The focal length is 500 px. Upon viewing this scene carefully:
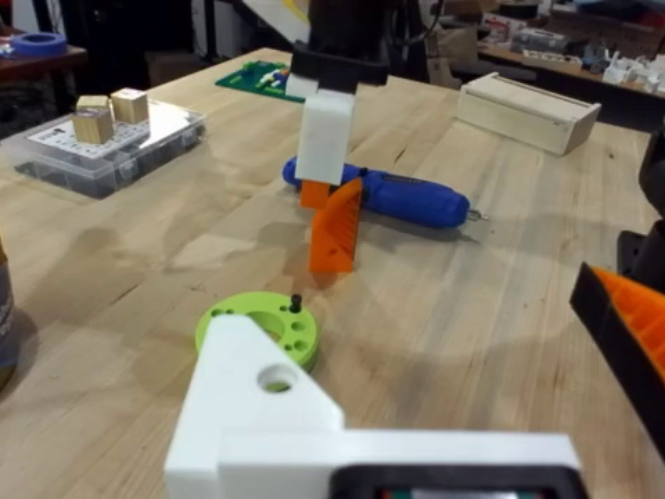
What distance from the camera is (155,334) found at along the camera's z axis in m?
0.375

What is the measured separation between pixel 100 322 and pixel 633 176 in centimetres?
66.7

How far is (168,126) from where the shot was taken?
59.7 cm

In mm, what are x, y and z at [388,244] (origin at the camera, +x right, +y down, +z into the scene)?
(55, -5, 495)

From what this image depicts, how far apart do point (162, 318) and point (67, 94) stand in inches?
69.42

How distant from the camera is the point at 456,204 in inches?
19.94

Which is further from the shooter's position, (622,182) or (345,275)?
(622,182)

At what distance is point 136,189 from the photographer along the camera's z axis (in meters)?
0.537

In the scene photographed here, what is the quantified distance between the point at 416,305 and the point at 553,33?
6.457 ft

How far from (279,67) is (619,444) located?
2.611 ft

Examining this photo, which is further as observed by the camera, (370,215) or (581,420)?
(370,215)

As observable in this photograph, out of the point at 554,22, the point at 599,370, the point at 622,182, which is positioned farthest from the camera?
the point at 554,22

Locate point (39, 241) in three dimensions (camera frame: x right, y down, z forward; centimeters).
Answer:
(-25.9, -0.7, 45.2)

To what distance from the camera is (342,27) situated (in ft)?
1.103

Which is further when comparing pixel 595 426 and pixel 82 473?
pixel 595 426

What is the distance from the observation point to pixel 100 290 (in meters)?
0.409

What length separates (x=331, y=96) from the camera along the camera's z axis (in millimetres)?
336

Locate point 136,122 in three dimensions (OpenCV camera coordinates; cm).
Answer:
(-22.4, -14.5, 58.5)

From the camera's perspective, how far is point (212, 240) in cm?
47.5

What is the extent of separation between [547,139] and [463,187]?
0.656 ft

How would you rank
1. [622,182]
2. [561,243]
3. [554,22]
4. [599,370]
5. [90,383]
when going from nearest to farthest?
[90,383] → [599,370] → [561,243] → [622,182] → [554,22]

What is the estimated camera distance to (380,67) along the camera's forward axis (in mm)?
337

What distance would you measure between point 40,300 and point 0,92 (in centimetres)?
276.1
